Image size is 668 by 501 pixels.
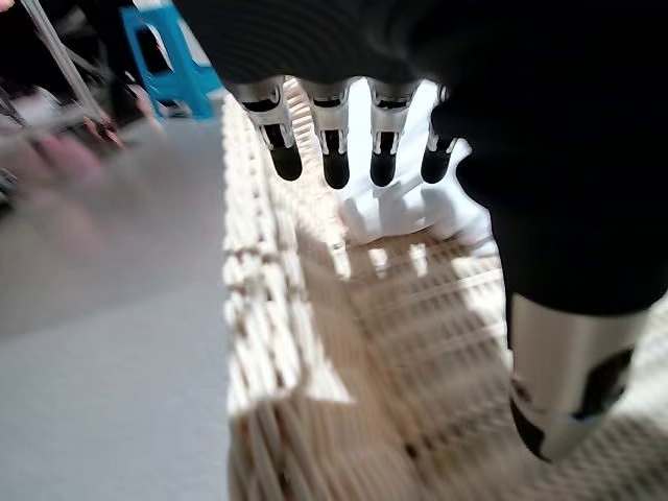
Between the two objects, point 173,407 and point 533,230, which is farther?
point 173,407

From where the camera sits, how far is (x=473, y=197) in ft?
0.202

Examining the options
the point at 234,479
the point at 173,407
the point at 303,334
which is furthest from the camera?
the point at 173,407

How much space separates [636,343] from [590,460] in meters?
0.078

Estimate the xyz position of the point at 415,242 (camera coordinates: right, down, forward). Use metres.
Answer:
(0.046, -0.016, 0.200)

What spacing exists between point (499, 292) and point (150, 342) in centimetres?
22.4

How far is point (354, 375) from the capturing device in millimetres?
137

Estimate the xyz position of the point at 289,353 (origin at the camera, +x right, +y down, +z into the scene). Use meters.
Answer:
(-0.018, 0.030, 0.116)

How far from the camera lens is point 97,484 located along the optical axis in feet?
0.526

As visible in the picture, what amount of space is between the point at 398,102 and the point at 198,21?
90mm

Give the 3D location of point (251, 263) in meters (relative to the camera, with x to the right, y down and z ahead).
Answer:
(-0.039, -0.002, 0.140)

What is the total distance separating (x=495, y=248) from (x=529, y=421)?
0.408ft

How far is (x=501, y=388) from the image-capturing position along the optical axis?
14.0 cm

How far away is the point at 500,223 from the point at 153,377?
217 millimetres

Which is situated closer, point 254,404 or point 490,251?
point 254,404

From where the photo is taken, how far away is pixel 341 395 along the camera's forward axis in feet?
0.403

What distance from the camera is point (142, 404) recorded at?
190 mm

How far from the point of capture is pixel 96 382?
20.7cm

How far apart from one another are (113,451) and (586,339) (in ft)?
0.708

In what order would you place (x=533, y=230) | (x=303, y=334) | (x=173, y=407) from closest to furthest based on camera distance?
1. (x=533, y=230)
2. (x=303, y=334)
3. (x=173, y=407)

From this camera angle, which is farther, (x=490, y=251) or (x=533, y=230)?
(x=490, y=251)

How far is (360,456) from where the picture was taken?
11.1 centimetres

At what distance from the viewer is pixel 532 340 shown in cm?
7.2
